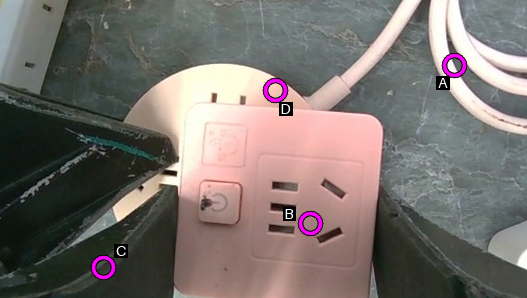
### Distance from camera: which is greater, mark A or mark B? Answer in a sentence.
Between mark A and mark B, the more distant from the lens is mark A.

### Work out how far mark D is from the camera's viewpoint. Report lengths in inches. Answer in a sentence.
Measured from the camera, mark D is 7.6 in away.

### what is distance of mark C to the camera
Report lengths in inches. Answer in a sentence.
The z-distance from the camera to mark C is 3.4 in.

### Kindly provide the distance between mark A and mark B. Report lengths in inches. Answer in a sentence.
Between mark A and mark B, the distance is 4.6 in.

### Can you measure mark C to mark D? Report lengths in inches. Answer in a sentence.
Going straight from mark C to mark D covers 4.8 in.

